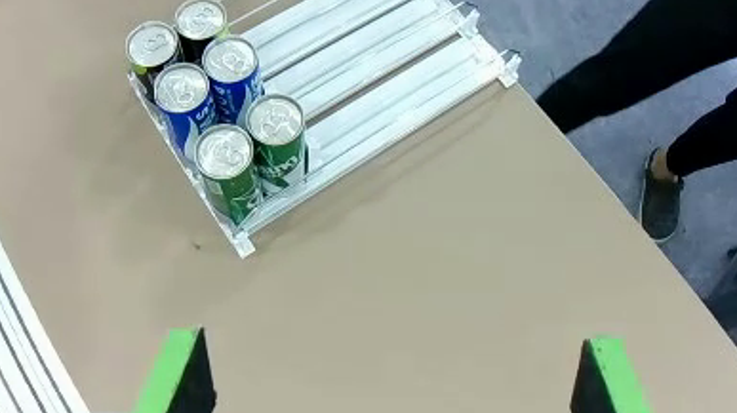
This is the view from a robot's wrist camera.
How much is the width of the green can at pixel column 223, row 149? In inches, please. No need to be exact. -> That'd be about 2 in.
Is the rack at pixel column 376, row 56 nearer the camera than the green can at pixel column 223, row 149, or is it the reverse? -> The green can is the nearer one.
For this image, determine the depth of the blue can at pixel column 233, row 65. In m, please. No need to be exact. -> 0.61 m.
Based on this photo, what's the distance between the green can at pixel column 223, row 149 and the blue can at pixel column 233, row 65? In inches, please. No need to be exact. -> ~3 in
